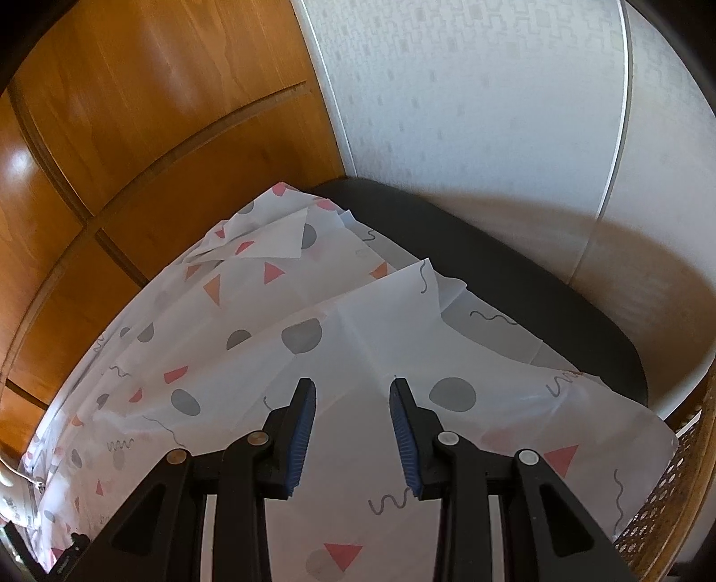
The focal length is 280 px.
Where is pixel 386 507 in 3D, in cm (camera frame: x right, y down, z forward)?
(2.4, 13.5, 15.6)

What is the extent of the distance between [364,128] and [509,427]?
1.364 ft

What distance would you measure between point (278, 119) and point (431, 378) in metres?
0.403

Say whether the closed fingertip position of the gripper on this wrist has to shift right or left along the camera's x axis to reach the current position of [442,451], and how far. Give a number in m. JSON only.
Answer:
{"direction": "right", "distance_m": 0.025}

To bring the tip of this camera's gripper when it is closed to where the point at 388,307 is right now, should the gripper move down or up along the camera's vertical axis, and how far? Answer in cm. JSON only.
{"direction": "up", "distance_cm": 4.0}

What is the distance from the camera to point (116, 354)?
11.52 inches

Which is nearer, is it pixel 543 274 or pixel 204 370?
pixel 204 370

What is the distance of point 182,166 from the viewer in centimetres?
28.5

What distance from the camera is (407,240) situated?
0.297 m

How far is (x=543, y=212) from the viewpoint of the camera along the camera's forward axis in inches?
8.62

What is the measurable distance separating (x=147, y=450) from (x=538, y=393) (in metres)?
0.373

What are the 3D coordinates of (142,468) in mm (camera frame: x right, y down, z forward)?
(-235, 174, 203)

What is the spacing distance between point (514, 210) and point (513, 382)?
0.646 feet

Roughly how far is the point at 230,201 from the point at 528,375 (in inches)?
16.67

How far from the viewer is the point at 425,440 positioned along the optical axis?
7.8 cm

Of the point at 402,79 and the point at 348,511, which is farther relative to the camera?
the point at 402,79

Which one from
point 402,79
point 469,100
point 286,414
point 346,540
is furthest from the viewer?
point 402,79

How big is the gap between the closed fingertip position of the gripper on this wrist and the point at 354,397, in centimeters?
8.0

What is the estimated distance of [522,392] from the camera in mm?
152

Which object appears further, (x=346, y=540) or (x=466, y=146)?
(x=466, y=146)

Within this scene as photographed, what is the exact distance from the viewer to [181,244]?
0.348 m

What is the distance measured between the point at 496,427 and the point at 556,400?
0.156 feet

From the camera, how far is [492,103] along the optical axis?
7.10 inches

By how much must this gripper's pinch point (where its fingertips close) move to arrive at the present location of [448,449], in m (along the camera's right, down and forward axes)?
(0.027, 0.004, -0.059)

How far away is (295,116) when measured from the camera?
34.1 centimetres

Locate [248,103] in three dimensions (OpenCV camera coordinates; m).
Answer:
(-0.146, -0.295, 0.285)

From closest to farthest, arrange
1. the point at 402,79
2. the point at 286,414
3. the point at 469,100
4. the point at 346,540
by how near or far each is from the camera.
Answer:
the point at 286,414
the point at 346,540
the point at 469,100
the point at 402,79
